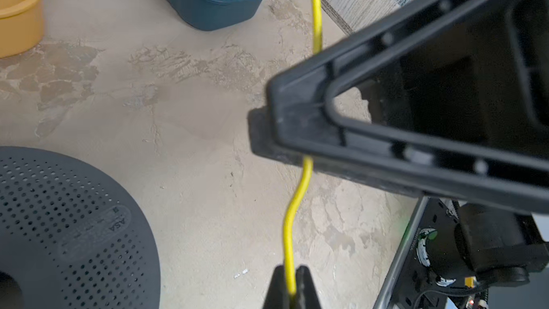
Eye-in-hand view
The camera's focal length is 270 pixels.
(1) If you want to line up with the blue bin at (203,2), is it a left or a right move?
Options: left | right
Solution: left
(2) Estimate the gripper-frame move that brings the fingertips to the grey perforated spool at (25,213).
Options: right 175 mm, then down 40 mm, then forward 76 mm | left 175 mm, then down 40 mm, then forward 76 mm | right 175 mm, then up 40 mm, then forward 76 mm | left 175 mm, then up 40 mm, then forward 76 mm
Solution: left 175 mm, then down 40 mm, then forward 76 mm
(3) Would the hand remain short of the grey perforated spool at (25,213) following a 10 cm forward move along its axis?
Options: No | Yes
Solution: No
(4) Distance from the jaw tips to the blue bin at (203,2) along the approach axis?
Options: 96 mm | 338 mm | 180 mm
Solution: 338 mm
